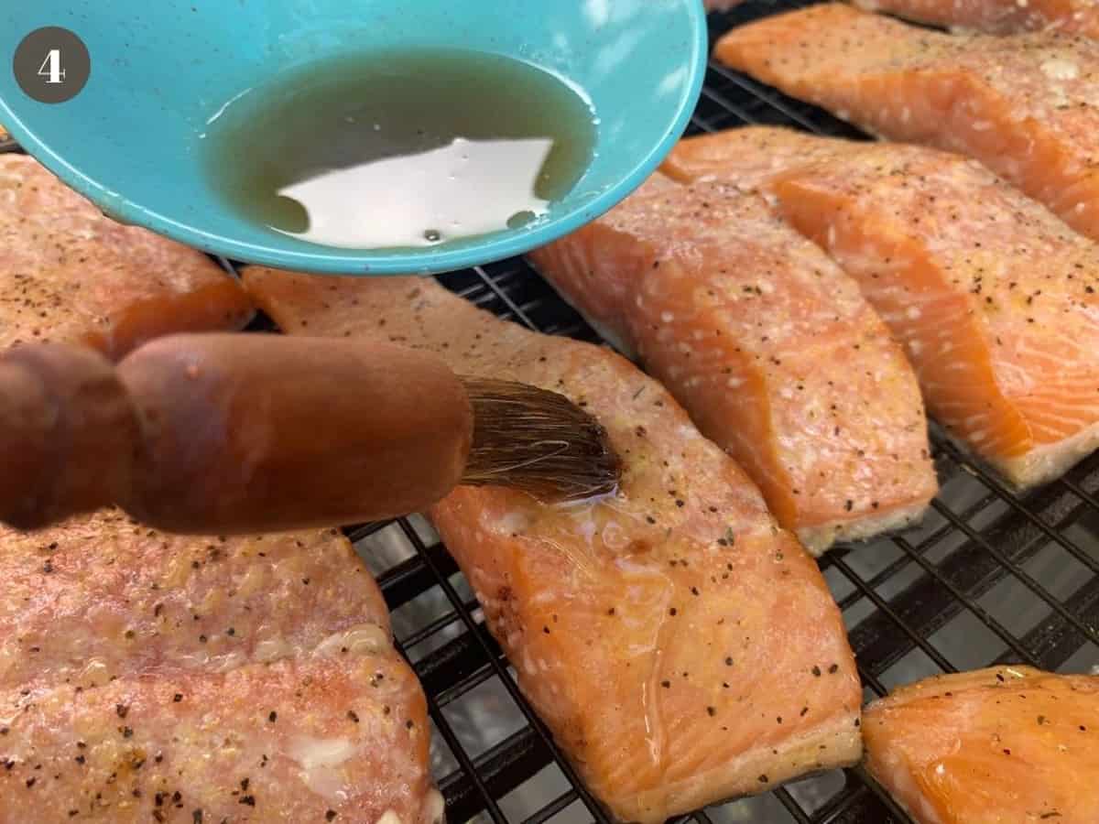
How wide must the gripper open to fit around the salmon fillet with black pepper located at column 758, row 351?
About 5.1cm
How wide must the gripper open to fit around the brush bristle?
About 2.1cm
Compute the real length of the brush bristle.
About 3.2cm
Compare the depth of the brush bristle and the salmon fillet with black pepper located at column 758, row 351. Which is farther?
The salmon fillet with black pepper
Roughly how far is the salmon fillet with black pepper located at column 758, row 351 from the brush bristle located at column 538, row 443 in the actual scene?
About 8.1cm
